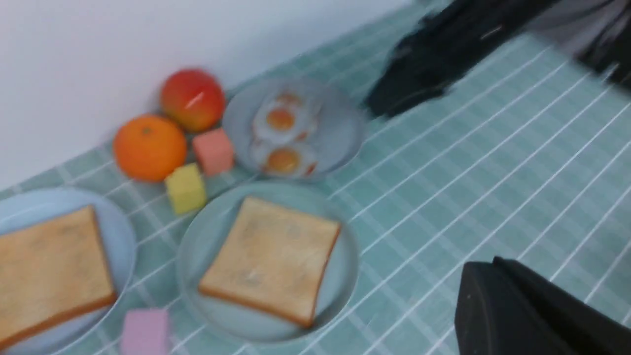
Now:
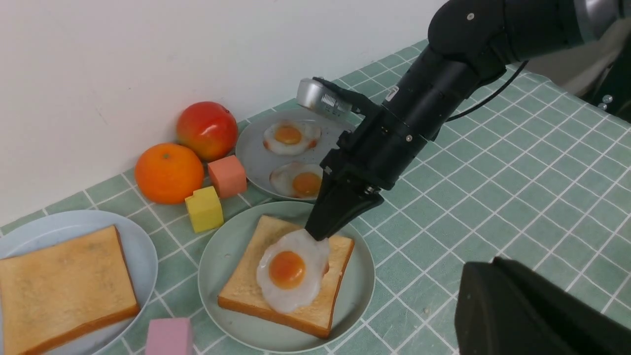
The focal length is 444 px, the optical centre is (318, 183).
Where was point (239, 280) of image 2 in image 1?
[221, 266]
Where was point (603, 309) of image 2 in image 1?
[587, 298]
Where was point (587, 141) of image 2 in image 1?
[587, 115]
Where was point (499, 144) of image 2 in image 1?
[496, 118]
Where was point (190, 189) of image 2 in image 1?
[172, 166]
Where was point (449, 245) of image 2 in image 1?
[438, 229]
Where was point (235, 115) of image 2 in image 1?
[222, 82]
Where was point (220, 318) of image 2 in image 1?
[200, 307]
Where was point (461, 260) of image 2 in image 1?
[450, 244]
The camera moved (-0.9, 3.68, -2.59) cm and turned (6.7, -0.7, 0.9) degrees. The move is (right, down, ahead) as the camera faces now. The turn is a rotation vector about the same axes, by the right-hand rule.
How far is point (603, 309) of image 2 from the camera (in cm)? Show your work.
In image 1: (587, 298)
Lens distortion: small
Without the rotation = (587, 298) rotated by (-6.7, 0.7, -0.9) degrees = (607, 352)
Parallax in y = 352 - 309 = 43 px
Pixels from centre = 352 - 183 = 169 px
Depth = (focal length · move down - pixels from centre · move ahead) / parallax = (444 · 3.68 - 169 · (-2.59)) / 43 = (1633.92 - (-437.71)) / 43 = 2071.63 / 43 = 48.2 cm
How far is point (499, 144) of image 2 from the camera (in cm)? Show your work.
In image 1: (496, 118)
Lens distortion: small
Without the rotation = (496, 118) rotated by (-6.7, 0.7, -0.9) degrees = (500, 167)
Parallax in y = 167 - 144 = 23 px
Pixels from centre = 167 - 183 = -16 px
Depth = (focal length · move down - pixels from centre · move ahead) / parallax = (444 · 3.68 - (-16) · (-2.59)) / 23 = (1633.92 - 41.44) / 23 = 1592.48 / 23 = 69.2 cm
